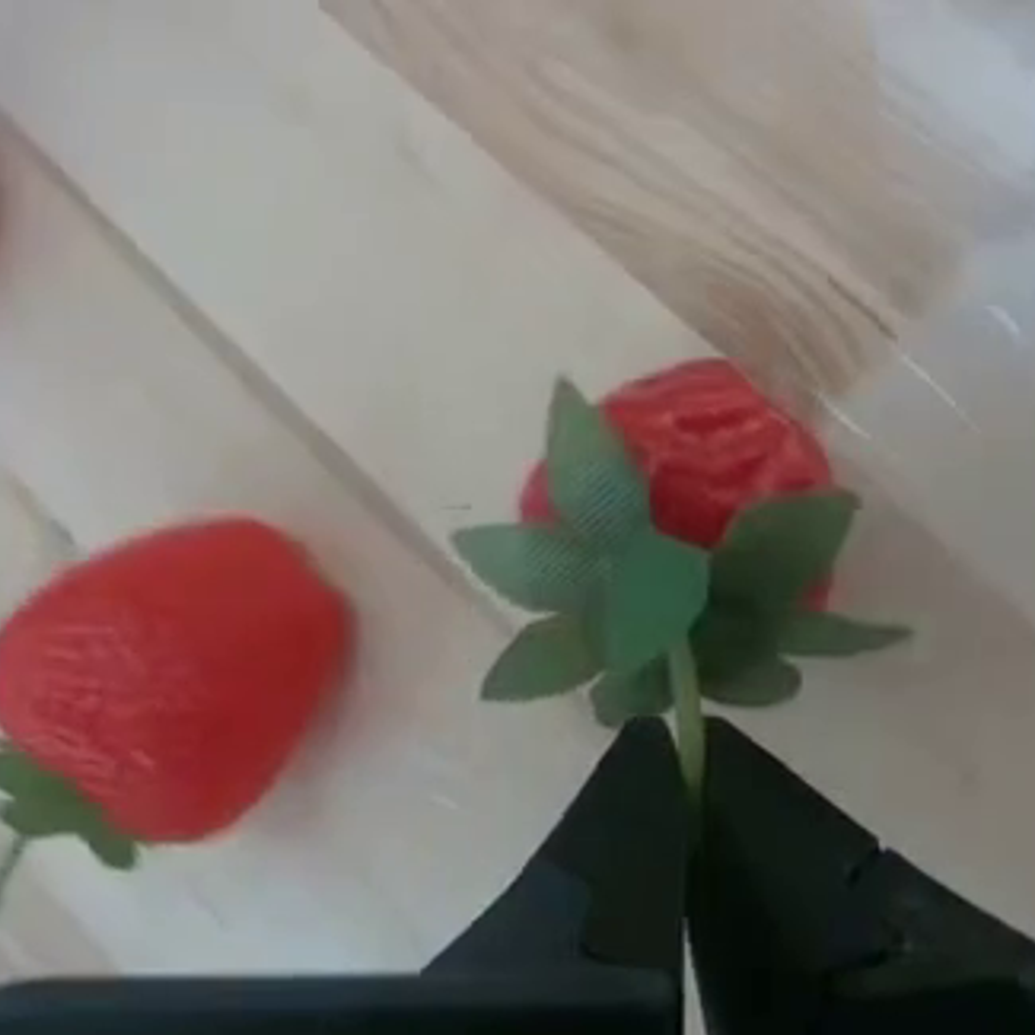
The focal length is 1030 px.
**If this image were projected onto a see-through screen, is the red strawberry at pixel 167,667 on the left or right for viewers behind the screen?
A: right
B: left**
A

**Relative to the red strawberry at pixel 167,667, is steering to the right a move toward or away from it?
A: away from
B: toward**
A

